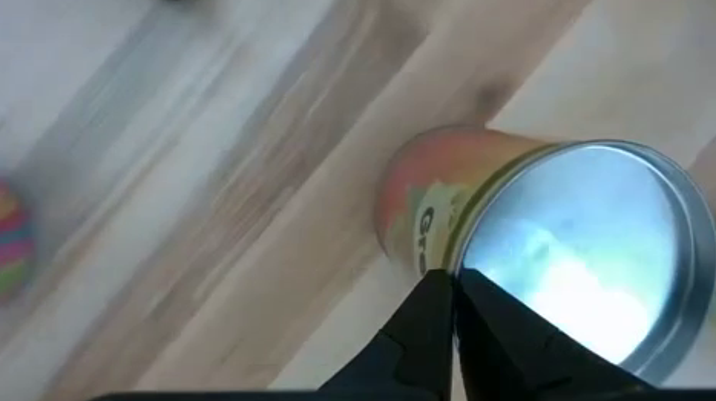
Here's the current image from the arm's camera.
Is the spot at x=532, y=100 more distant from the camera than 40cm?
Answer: No
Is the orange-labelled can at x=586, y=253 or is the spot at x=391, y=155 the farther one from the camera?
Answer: The spot at x=391, y=155
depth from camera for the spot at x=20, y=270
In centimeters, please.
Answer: Approx. 19.8cm
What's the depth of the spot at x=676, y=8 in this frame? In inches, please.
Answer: Approx. 8.3in
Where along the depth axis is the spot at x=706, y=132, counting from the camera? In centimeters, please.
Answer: Approx. 21.9cm
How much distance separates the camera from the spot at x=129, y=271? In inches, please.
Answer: Approx. 8.3in
